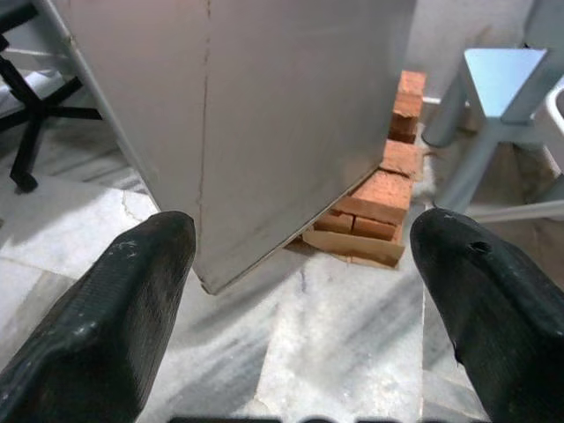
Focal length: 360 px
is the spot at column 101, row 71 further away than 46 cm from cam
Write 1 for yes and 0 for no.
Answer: 0
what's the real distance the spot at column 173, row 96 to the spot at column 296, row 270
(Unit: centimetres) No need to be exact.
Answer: I get 61 cm.
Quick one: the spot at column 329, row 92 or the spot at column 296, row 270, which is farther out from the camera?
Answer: The spot at column 296, row 270 is further away.
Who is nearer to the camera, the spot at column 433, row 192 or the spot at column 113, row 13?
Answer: The closer one is the spot at column 113, row 13.
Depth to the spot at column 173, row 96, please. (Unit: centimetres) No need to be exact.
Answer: I'd estimate 32 cm.
